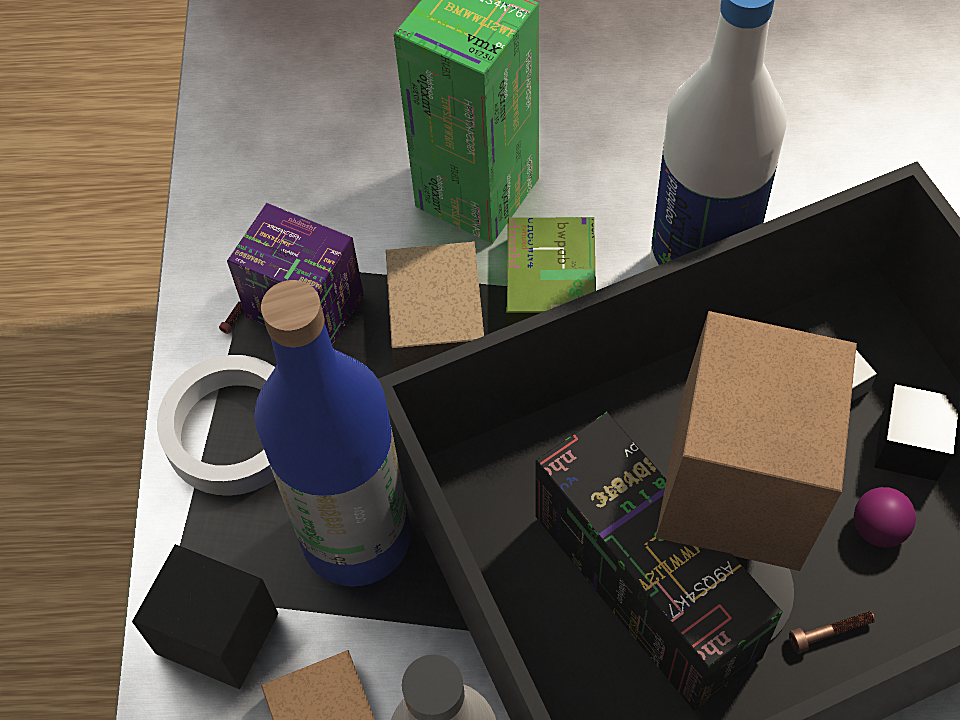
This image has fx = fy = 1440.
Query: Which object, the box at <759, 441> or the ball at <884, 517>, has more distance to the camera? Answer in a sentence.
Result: I think the ball.
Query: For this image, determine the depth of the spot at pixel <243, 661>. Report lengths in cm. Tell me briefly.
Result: Depth: 92.9cm.
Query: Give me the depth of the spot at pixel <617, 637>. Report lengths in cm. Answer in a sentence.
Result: The camera is 94.8cm from the spot at pixel <617, 637>.
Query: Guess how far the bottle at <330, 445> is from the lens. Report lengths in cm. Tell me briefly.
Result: Around 80.3cm.
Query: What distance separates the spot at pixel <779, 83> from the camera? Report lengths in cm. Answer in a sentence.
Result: The camera is 117.5cm from the spot at pixel <779, 83>.
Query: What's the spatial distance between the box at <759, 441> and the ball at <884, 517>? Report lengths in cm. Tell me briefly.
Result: 18.3cm
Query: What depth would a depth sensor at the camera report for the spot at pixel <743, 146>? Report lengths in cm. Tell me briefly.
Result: 89.9cm.
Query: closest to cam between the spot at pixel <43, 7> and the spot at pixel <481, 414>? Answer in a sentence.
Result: The closer one is the spot at pixel <481, 414>.
